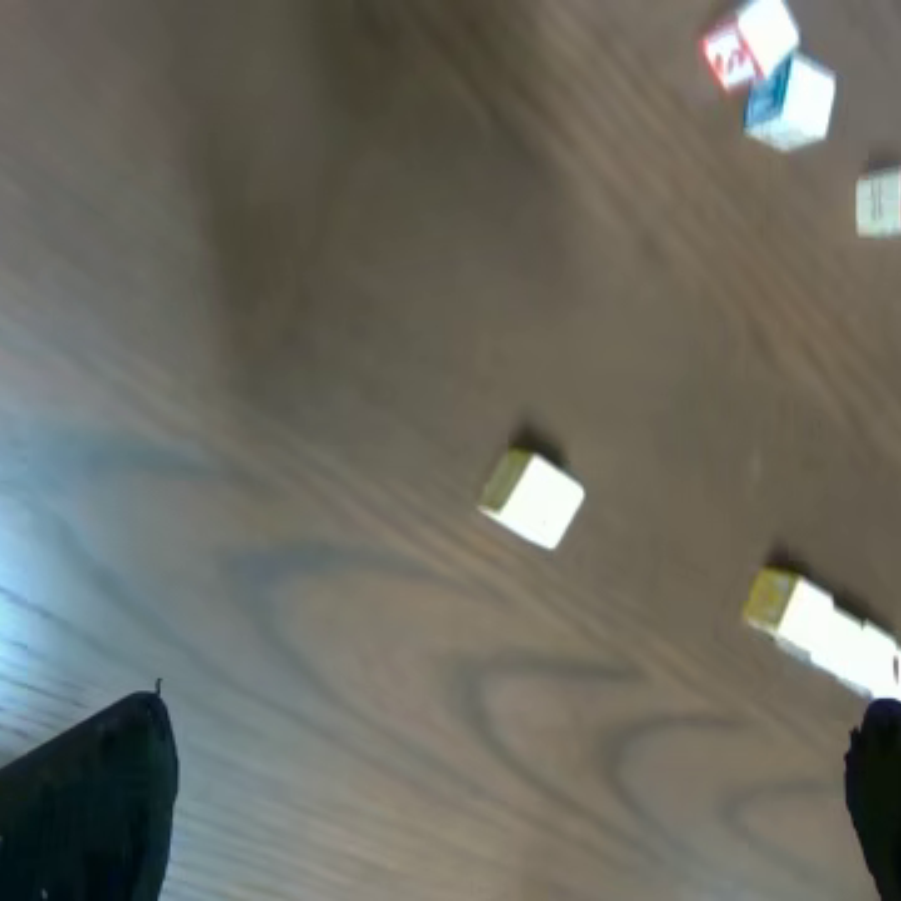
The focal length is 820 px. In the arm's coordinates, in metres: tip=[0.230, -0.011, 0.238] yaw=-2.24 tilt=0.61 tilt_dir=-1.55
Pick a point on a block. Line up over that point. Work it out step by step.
Block: at (534, 496)
Where the gripper would land: (204, 490)
Error right in the picture ≈ 0.129 m
Error up in the picture ≈ -0.005 m
Picture right, in the arm's axes = (cos(yaw), sin(yaw)) = (cos(-2.24), sin(-2.24)) = (-0.620, -0.784)
Picture up, in the arm's axes = (-sin(yaw), cos(yaw)) = (0.784, -0.620)
Move = error right × picture right + error up × picture up = 0.129 × (-0.620, -0.784) + (-0.005) × (0.784, -0.620) = (-0.084, -0.098) m
New position = tip + move = (0.230, -0.011) + (-0.084, -0.098) = (0.146, -0.109) m
Distance to move = √((-0.084)² + (-0.098)²) = 0.129 m
Lined up to begin with (within 0.02 m)? 0.129 ≥ 0.02, so no
